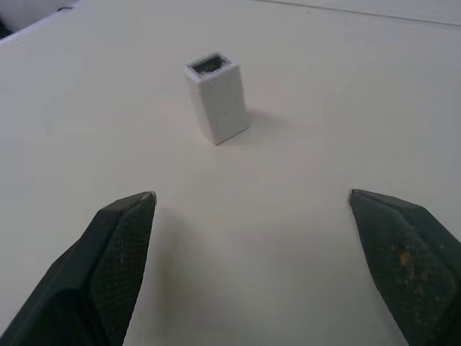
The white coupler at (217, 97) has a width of 22 mm.
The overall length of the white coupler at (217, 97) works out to 37 mm.
